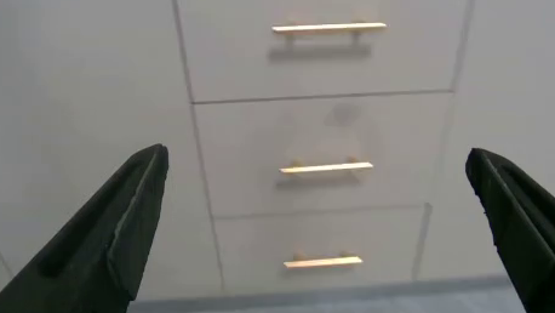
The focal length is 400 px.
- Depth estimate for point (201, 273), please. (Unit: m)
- Maybe 0.847 metres.
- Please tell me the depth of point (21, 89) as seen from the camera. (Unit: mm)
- 599 millimetres or so.
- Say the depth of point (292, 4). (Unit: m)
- About 0.564 metres from the camera.
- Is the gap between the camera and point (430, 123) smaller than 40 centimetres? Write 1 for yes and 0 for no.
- 0
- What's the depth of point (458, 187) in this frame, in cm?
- Roughly 77.5 centimetres.
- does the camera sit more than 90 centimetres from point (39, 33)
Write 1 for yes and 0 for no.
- 0
